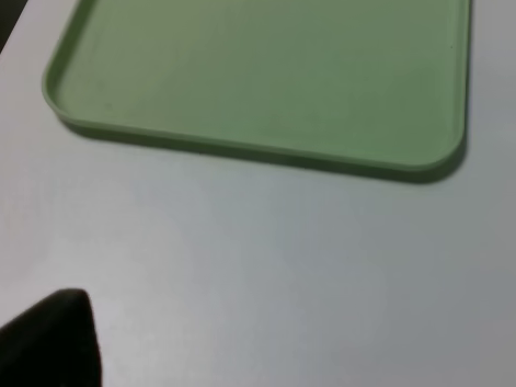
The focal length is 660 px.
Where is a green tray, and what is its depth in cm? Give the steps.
Position in the image: (270, 30)
Edge pixels: (70, 22), (468, 39)
Apparent size = √((468 − 70)² + (39 − 22)²) = 398 px
Real size ≈ 26.8 cm
Distance = focal length × real size ÷ apparent size = 660 × 26.8 ÷ 398 = 44.4 cm
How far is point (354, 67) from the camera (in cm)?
44.7
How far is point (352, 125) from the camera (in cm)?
42.1
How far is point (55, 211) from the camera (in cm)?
38.0
